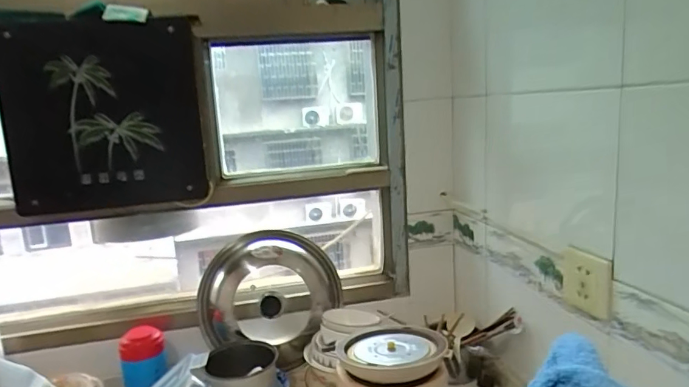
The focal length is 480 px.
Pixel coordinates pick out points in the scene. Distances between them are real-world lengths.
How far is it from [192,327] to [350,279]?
36.7 centimetres

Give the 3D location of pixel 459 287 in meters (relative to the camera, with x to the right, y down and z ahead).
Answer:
(0.253, 0.207, 1.073)

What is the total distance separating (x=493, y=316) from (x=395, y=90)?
0.52 meters

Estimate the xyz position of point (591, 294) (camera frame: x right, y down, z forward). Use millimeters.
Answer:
(351, 143, 694)

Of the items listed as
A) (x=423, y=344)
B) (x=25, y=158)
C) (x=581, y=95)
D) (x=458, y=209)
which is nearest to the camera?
(x=423, y=344)

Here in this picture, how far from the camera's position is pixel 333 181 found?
107.8 centimetres

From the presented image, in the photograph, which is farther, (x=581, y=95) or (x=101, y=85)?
(x=581, y=95)

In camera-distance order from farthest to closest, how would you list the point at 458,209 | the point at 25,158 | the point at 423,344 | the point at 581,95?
the point at 458,209
the point at 581,95
the point at 25,158
the point at 423,344

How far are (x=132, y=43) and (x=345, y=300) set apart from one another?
683mm

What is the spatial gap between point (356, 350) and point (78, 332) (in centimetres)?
61.7

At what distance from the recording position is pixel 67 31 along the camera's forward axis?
2.760ft

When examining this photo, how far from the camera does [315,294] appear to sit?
3.469 feet

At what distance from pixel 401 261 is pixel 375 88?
403mm

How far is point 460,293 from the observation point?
1.07 meters

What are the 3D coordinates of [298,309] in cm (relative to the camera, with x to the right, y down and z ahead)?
(-10.2, 25.5, 105.5)

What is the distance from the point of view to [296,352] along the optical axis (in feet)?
3.25

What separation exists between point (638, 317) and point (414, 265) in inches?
21.31

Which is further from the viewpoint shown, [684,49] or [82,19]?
[684,49]

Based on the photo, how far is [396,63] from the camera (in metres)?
1.05

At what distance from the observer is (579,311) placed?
730 mm

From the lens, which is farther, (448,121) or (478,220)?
(448,121)

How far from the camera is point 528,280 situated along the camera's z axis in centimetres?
85.7

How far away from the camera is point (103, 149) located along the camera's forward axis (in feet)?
2.83
